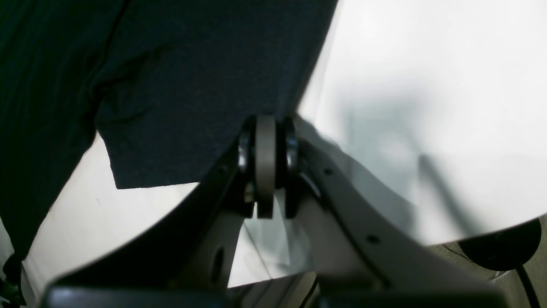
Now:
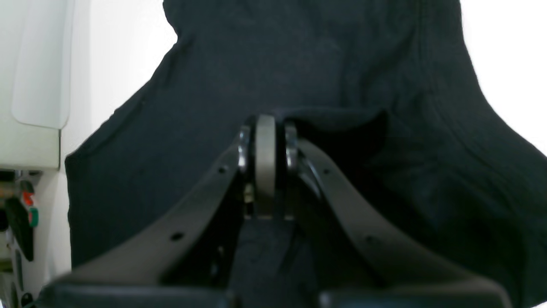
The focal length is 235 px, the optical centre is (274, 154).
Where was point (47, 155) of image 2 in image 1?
out of view
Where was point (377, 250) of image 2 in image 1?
on the gripper
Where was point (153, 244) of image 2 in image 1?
on the gripper
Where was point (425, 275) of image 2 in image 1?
on the gripper
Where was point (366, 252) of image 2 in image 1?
on the gripper
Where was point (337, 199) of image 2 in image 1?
on the gripper
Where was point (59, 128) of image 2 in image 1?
out of view
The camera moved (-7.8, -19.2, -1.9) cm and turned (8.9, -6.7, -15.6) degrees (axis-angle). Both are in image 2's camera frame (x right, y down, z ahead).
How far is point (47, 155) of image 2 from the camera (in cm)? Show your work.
Same point in image 1: out of view, so can't triangulate
Estimated depth ~ 54.4 cm
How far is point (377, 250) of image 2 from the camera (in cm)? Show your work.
Same point in image 1: it moves with the camera, so can't triangulate
Estimated depth ~ 5.3 cm
